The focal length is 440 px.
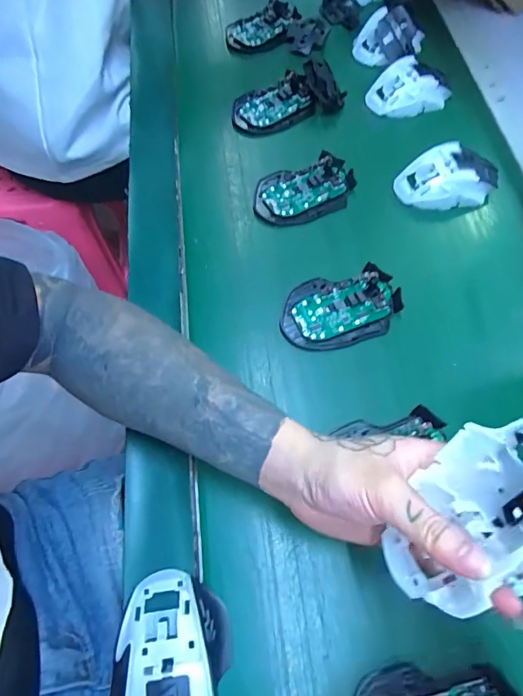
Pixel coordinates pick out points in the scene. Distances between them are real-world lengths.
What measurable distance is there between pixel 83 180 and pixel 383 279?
599 millimetres

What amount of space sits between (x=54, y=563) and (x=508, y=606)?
0.397m

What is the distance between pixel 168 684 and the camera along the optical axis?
261 millimetres

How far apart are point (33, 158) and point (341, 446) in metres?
0.700

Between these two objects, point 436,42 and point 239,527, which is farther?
point 436,42

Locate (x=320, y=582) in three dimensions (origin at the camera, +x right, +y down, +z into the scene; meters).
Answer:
(0.043, 0.174, 0.327)

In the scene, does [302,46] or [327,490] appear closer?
[327,490]

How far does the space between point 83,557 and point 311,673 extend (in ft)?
0.851

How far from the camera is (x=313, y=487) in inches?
10.24

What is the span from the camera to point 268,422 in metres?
0.288

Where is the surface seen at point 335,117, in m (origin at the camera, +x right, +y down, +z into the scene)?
(0.091, -0.283, 0.541)

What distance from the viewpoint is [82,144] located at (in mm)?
665

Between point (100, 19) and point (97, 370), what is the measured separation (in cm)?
51.3

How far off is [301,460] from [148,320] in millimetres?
156

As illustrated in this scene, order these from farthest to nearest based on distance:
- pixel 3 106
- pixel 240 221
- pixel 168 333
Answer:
1. pixel 3 106
2. pixel 240 221
3. pixel 168 333

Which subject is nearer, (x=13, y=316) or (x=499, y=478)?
(x=499, y=478)

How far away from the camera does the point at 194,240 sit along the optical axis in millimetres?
463

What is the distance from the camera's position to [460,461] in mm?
243

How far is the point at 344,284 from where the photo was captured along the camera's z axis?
42.5 centimetres

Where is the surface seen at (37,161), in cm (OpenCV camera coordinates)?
(-35.5, -29.8, 70.0)

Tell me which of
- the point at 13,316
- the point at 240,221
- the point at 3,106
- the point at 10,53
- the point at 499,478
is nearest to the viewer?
the point at 499,478

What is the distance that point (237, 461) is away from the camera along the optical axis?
0.972ft

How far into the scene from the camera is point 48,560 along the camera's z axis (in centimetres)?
43.2
